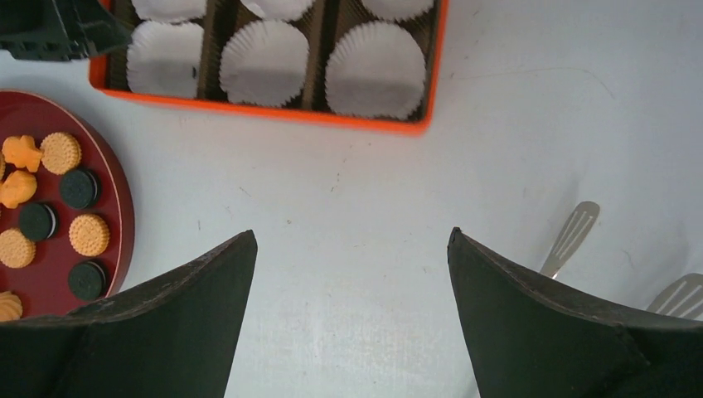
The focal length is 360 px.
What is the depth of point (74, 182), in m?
0.40
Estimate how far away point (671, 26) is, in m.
0.29
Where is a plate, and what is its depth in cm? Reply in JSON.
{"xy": [32, 116], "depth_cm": 41.2}
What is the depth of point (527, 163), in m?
0.32
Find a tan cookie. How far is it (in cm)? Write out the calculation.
Pixel: (89, 232)
Endpoints: (89, 214), (89, 256)
Span in the image = 256 − 214 = 42 px
Actual span ≈ 4.8 cm
Depth = focal length × actual span ÷ span in the image = 360 × 4.8 ÷ 42 = 41.1 cm
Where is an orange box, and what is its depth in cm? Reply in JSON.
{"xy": [311, 116], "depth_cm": 30.8}
